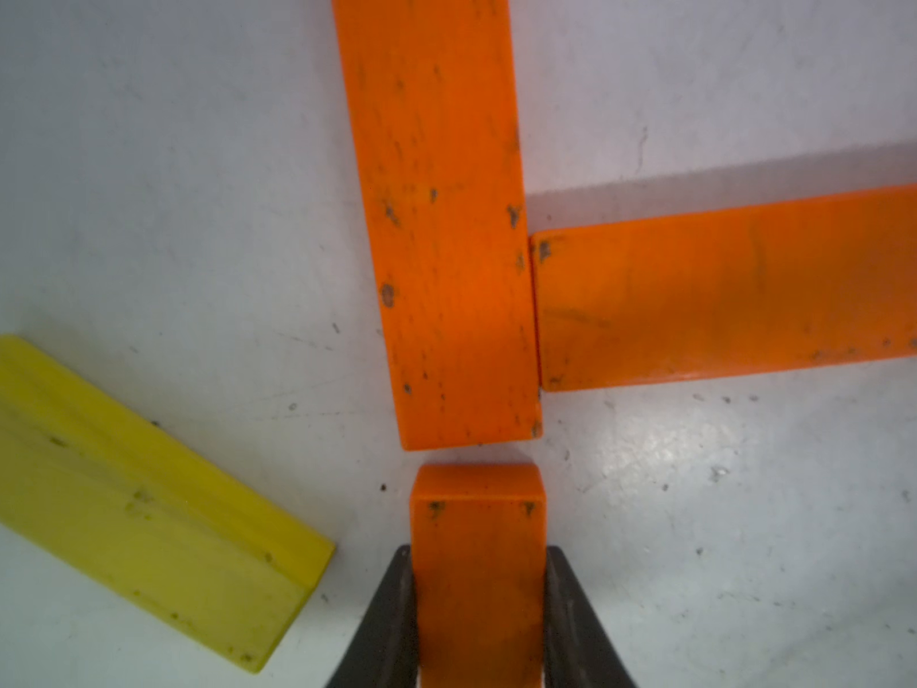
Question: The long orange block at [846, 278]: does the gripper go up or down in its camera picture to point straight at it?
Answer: up

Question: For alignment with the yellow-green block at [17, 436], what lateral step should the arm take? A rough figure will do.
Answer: left 9 cm

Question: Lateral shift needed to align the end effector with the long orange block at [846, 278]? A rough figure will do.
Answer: right 6 cm

